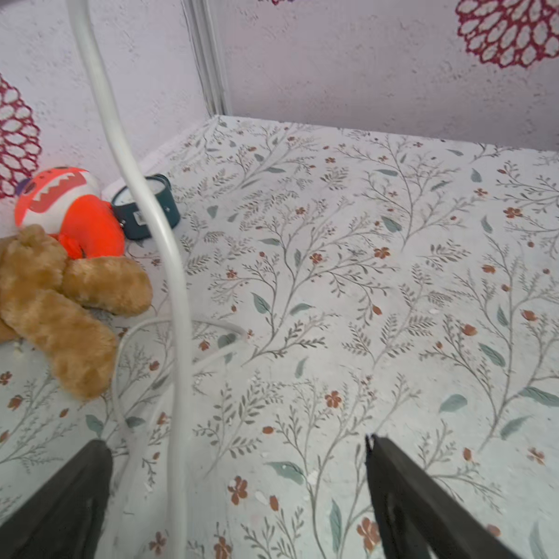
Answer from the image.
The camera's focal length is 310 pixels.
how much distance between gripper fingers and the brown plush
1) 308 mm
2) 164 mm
1
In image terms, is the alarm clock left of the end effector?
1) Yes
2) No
1
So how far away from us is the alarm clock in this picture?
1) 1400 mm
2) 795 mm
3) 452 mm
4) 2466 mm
3
